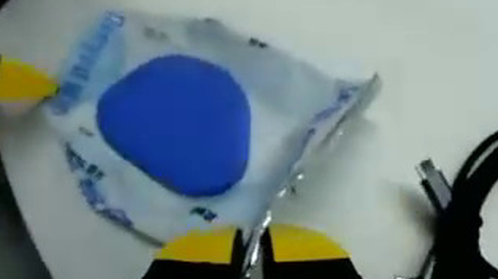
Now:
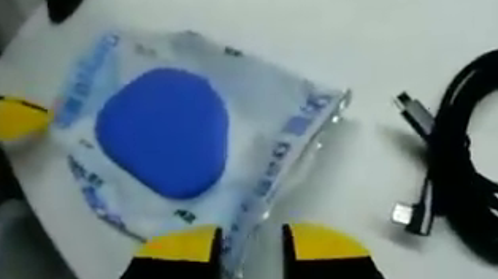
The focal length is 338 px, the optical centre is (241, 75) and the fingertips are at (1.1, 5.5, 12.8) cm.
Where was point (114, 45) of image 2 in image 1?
[120, 25]
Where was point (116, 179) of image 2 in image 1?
[118, 171]
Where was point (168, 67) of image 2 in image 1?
[182, 54]
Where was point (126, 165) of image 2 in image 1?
[131, 157]
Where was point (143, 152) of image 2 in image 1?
[152, 145]
